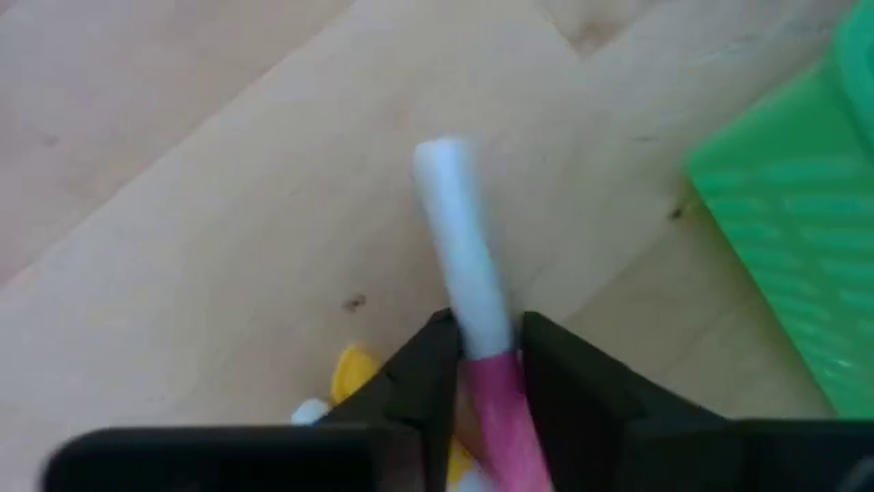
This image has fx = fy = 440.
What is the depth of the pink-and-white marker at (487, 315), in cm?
9.9
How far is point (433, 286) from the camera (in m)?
0.105
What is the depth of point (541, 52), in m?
0.102
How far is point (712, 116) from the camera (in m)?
0.104
